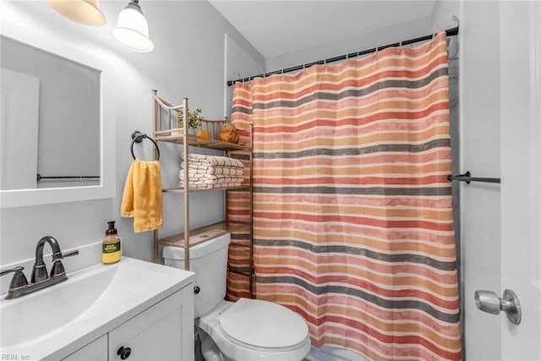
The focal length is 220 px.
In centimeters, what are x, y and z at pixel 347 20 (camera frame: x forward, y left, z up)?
(179, -62, 129)

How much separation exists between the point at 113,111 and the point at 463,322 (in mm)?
2080

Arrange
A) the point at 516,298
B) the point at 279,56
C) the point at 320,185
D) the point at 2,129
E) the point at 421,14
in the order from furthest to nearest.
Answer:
the point at 279,56, the point at 421,14, the point at 320,185, the point at 2,129, the point at 516,298

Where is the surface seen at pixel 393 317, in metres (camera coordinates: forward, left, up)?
(1.28, -0.71, -0.79)

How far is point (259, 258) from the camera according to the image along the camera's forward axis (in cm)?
166

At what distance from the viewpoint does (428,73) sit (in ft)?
3.92

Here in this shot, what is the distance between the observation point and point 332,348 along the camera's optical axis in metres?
1.50

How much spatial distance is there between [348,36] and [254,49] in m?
0.88

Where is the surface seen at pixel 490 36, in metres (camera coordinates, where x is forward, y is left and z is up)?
(0.88, -0.88, 0.57)

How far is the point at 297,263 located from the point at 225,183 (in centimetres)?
76

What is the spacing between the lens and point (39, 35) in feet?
2.64

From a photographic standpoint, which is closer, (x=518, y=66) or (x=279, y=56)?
(x=518, y=66)

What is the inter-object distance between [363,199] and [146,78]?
1.41 m

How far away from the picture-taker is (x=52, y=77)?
33.7 inches

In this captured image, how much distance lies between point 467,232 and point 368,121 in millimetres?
772

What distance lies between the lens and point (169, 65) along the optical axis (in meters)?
1.31

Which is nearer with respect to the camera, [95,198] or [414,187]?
[95,198]

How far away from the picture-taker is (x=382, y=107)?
1284 mm

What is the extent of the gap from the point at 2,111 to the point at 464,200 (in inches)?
77.0

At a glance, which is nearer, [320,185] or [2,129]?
[2,129]

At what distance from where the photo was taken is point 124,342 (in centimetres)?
64

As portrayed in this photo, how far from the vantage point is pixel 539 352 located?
1.20ft

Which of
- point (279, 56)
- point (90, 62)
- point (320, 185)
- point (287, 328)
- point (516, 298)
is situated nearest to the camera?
point (516, 298)
